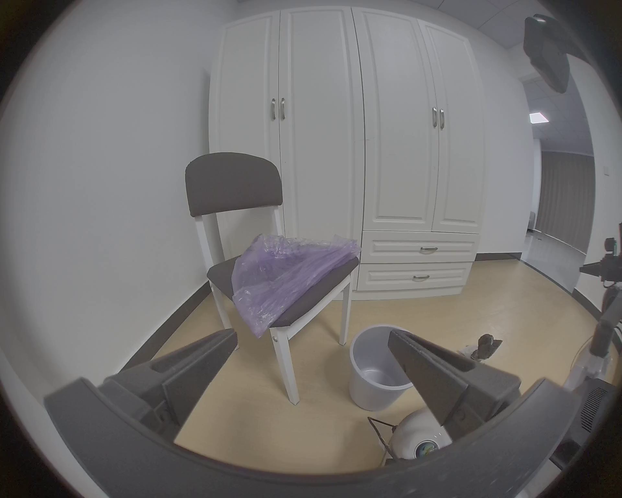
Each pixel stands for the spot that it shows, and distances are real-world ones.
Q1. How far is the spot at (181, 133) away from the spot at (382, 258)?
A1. It comes to 53.4 inches.

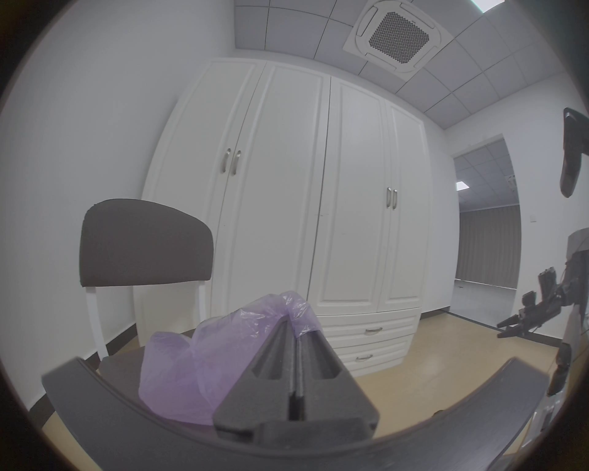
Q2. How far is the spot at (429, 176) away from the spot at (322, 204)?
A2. It comes to 32.7 inches.

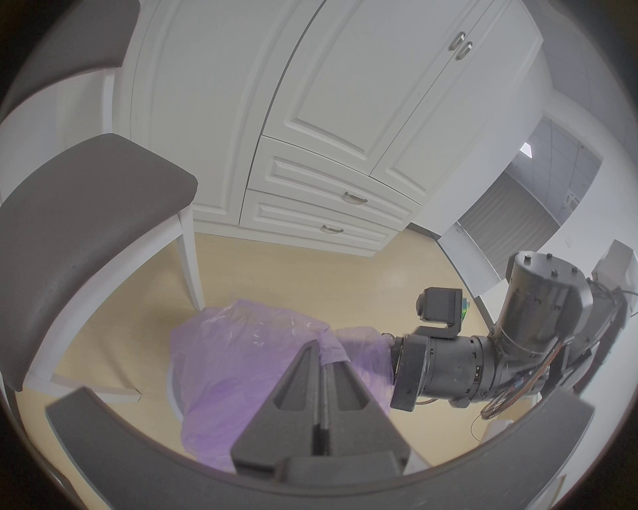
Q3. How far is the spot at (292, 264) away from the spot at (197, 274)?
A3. It comes to 17.4 inches.

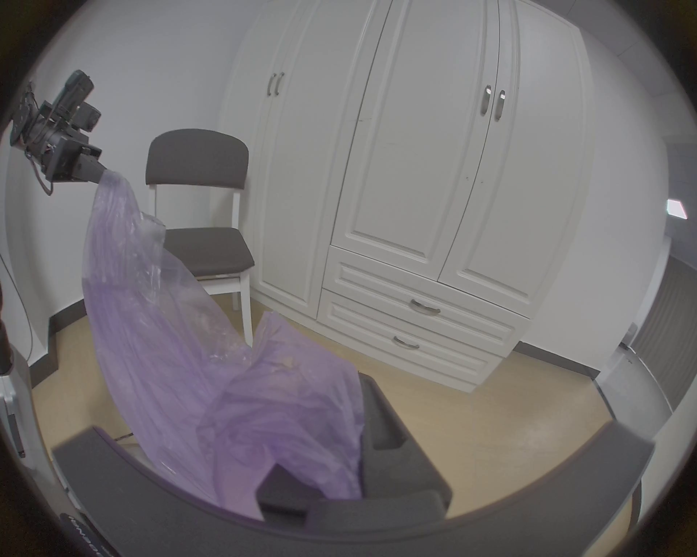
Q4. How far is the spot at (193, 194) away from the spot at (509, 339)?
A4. It comes to 65.8 inches.

